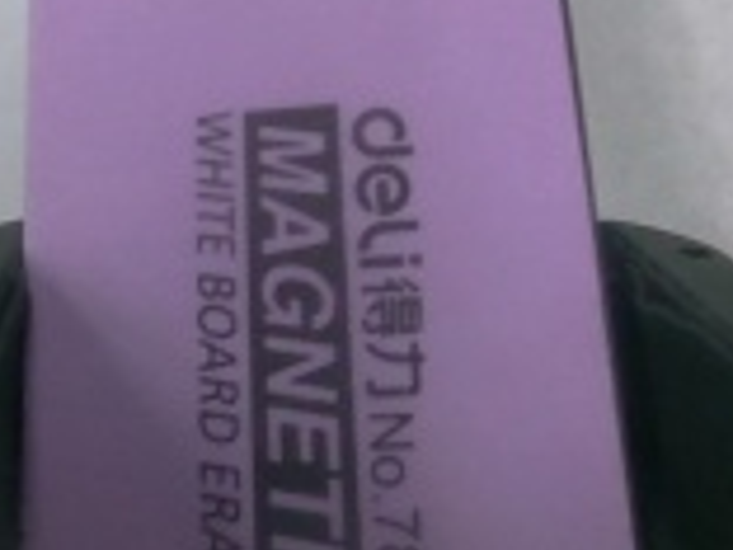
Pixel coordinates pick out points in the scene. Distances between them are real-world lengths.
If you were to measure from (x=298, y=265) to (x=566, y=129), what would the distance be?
0.023m

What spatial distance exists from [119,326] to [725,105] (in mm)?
76

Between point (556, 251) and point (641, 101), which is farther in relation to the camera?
point (641, 101)

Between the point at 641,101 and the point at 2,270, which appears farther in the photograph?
the point at 641,101

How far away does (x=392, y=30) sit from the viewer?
0.265 ft

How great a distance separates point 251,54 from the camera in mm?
81

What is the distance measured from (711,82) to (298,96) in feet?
0.198

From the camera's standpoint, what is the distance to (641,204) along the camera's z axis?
117mm

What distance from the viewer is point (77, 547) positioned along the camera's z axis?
0.075 metres

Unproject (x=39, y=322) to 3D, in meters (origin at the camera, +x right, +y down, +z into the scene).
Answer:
(-0.026, 0.004, 0.079)

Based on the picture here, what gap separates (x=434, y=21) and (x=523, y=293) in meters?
0.023

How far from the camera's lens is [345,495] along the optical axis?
0.239 ft

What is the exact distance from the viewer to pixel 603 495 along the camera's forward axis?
7.3 cm

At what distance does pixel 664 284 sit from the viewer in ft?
0.280

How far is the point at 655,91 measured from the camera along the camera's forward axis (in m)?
0.121

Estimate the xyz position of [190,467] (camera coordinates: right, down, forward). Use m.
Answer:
(-0.013, 0.014, 0.074)

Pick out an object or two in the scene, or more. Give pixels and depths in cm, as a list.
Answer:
- eraser (335, 303): 7.6 cm
